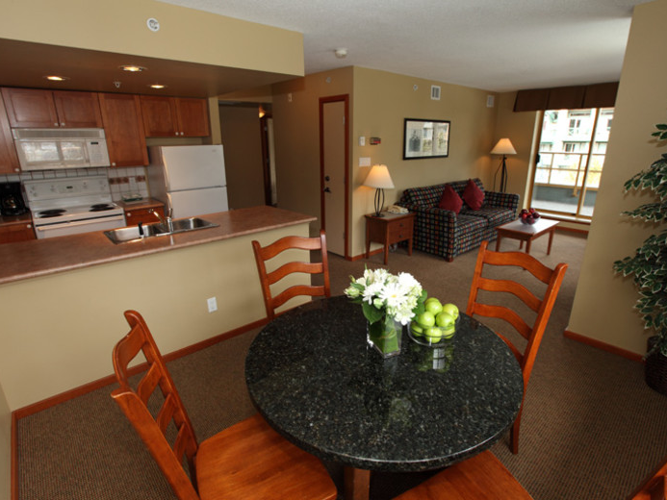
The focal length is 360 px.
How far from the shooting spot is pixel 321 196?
5094 mm

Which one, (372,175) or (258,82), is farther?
(372,175)

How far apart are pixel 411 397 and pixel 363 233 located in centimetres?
380

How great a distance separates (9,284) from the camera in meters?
2.02

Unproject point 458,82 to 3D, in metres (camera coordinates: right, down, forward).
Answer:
(1.93, -2.60, 5.48)

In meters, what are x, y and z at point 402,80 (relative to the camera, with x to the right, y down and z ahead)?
(0.94, -2.30, 4.81)

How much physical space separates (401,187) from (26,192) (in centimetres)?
455

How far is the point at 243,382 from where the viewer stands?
96.5 inches

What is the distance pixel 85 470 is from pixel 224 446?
3.45ft

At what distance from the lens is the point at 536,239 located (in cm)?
588

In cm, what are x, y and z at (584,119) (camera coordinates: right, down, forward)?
(437, -227, 615)

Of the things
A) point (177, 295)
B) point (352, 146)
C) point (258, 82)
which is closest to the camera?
point (177, 295)

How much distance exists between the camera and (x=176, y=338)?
272cm

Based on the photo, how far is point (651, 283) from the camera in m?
2.15

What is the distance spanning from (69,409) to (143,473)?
2.70ft

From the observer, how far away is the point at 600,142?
6.04m

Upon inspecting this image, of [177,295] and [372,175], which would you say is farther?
[372,175]

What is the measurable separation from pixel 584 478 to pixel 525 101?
628 centimetres

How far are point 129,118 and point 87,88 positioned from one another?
49 centimetres

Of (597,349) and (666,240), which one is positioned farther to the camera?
(597,349)

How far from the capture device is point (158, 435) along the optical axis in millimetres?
942

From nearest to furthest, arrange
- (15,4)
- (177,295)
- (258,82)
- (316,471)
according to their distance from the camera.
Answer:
(316,471), (15,4), (177,295), (258,82)

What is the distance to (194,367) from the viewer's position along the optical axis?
2610 millimetres
